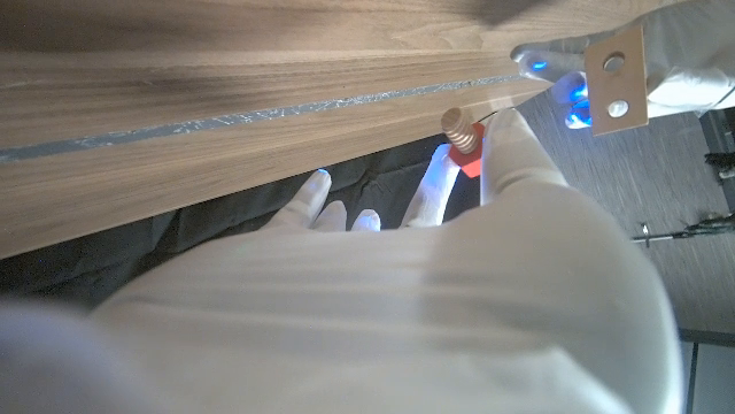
> I want to know how far the surface at (169, 146) is from the camera. Measure in m. A rough figure will do. Digits only.
0.23
> how far past the surface at (271, 86) is the surface at (463, 70), depth-wise
Measure in m. A rough figure will do. Digits only.
0.15
> what is distance between the surface at (596, 120) and the surface at (169, 146)
Measure in m. A rough figure will do. Digits only.
0.35
> Please report the distance between the lens and the surface at (337, 163). Measure in m. A rough figure will do. Digits only.
0.58
> Find the depth of the surface at (596, 120). Measure in m. A rough figure will do. Digits only.
0.19
